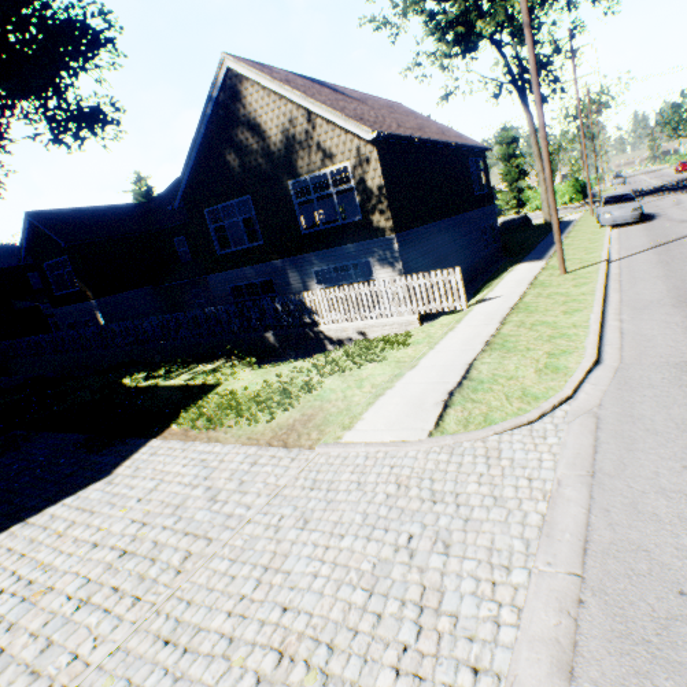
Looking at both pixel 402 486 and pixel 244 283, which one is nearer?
pixel 402 486

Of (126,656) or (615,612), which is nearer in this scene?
(615,612)

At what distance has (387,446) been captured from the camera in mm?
6045

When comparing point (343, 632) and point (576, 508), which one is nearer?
point (343, 632)

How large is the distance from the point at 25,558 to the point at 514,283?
1340cm

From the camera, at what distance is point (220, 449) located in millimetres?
7726

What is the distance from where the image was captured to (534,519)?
4.09m

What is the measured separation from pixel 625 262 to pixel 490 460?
1175 centimetres

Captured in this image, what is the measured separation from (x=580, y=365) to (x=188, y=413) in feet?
26.0

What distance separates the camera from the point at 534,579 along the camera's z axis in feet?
11.5

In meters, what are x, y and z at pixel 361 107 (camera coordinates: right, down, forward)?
(0.79, -10.21, 18.33)

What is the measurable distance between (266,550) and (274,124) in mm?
15879

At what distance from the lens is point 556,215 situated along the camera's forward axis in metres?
12.9

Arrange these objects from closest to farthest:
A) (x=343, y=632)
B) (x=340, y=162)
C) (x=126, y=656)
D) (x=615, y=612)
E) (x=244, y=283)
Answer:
(x=615, y=612) < (x=343, y=632) < (x=126, y=656) < (x=340, y=162) < (x=244, y=283)

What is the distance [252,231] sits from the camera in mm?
25460

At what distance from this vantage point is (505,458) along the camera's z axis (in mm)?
5103

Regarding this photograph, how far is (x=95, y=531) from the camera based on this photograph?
6.24 metres

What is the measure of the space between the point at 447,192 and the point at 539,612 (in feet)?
64.7

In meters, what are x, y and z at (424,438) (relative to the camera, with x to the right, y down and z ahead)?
(1.12, 1.26, 5.97)

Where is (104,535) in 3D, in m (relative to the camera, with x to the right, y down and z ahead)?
(-3.03, 2.43, 6.08)

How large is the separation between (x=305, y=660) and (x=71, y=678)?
2.10 m

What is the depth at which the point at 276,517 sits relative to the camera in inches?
210

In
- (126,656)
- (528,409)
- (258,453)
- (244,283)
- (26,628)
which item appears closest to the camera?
(126,656)
